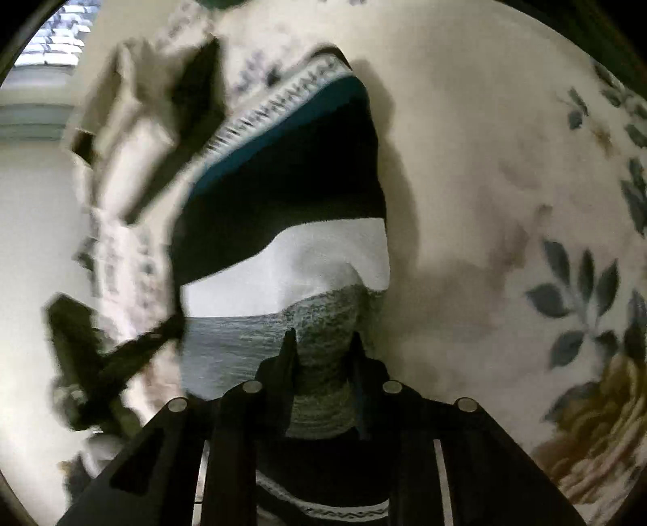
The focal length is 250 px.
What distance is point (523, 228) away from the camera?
0.093m

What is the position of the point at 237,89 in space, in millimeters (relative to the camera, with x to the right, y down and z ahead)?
(-87, -197, 192)

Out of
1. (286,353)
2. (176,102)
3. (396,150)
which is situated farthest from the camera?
(176,102)

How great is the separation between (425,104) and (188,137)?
0.250 m

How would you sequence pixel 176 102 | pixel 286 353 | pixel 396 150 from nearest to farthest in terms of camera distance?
1. pixel 286 353
2. pixel 396 150
3. pixel 176 102

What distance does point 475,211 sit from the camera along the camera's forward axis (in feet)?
0.352

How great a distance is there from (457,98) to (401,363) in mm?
170

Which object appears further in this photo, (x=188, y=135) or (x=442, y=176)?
(x=188, y=135)

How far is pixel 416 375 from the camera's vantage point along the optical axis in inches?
5.14

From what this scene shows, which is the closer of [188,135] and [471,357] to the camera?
[471,357]

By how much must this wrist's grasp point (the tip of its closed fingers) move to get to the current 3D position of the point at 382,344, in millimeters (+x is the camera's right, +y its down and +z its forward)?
(38, 7, 12)

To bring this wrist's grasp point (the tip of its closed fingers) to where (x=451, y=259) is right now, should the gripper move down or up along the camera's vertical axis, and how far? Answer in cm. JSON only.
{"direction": "up", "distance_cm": 4.5}

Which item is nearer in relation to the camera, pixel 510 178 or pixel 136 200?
pixel 510 178

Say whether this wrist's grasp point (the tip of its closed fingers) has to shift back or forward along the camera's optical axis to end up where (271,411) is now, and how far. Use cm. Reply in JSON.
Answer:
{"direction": "back", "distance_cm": 6.5}

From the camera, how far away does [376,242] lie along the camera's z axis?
0.349 feet

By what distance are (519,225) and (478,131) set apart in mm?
58

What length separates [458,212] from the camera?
0.112 metres

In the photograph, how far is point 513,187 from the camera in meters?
0.094

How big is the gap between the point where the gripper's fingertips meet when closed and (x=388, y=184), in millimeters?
97

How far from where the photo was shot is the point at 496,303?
0.105 metres

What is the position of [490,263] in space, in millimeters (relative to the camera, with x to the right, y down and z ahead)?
(92, -6, 105)

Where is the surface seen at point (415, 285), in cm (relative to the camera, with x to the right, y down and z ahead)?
(5.5, 0.6, 12.9)

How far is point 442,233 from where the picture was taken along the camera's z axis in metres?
0.118

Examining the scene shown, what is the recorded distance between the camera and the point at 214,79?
0.695 feet

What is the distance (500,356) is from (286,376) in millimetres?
117

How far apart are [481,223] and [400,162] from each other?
0.191ft

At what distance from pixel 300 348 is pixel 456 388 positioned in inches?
3.94
